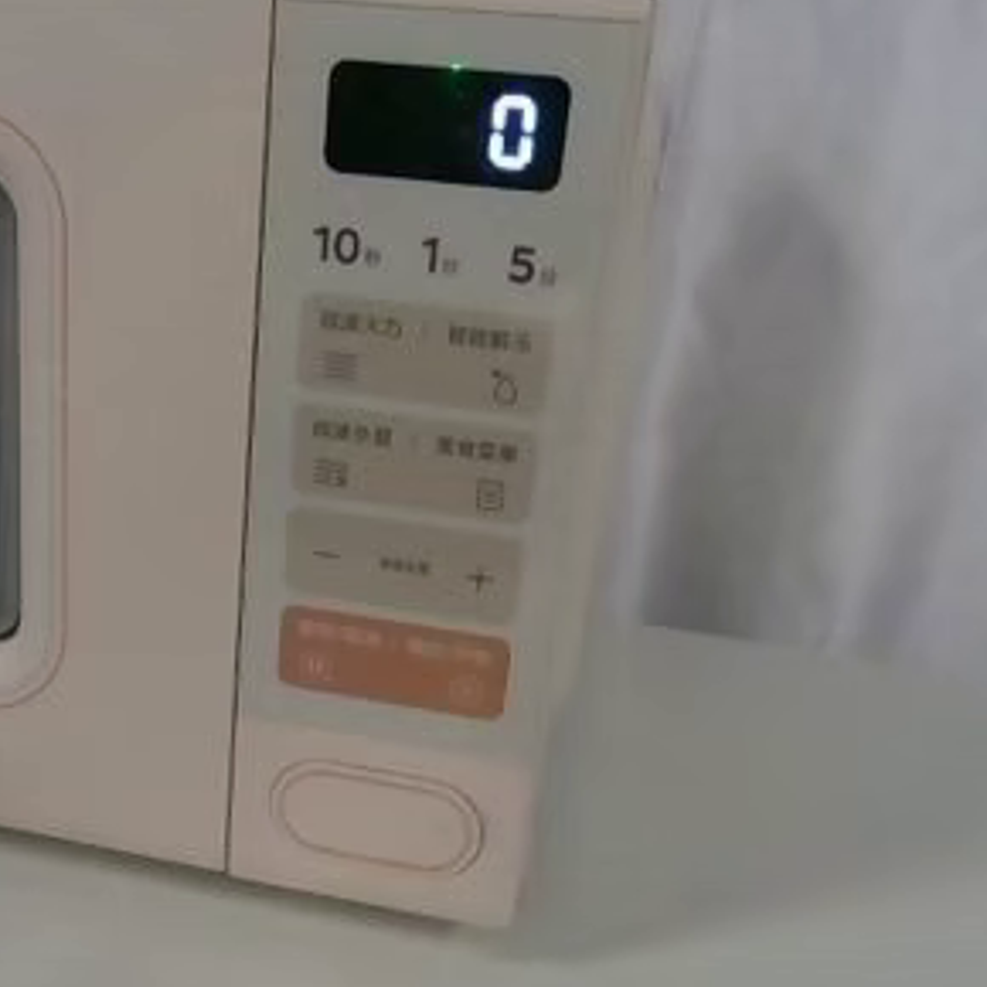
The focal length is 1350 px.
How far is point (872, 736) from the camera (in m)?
0.509
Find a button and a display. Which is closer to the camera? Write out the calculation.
Button: at (355, 811), depth ≈ 35.8 cm
Display: at (461, 127), depth ≈ 28.9 cm
Comparison: 28.9 < 35.8
Answer: display
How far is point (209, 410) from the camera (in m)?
0.328
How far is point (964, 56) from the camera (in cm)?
56.4
